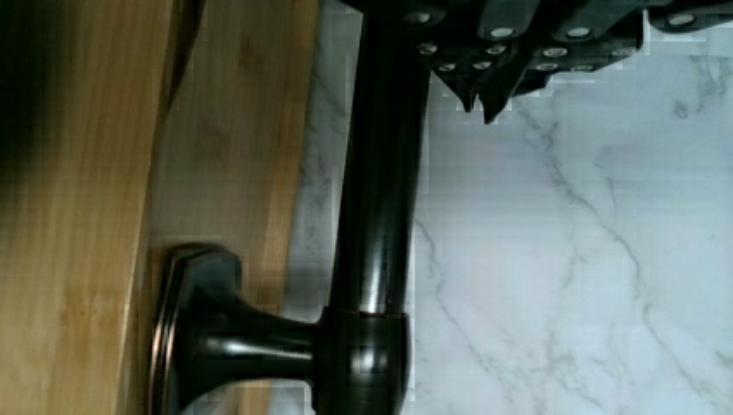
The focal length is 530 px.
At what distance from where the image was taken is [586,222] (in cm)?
22.1

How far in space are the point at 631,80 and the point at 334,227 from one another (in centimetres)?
14.0

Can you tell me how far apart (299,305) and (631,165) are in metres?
0.150

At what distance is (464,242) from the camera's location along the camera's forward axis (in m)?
0.224

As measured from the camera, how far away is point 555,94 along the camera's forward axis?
22.8 cm

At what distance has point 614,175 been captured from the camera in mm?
222

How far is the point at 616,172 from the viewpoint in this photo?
222mm

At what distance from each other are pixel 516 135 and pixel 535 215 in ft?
0.114

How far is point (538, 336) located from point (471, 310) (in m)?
0.029

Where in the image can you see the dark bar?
[381, 173]

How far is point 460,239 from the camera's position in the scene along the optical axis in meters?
0.225

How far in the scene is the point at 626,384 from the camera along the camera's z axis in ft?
0.699

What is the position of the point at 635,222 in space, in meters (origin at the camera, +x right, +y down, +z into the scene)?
(0.107, 0.008, 0.220)

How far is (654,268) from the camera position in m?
0.217

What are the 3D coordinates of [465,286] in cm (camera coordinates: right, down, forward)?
(3.8, 3.5, 22.2)
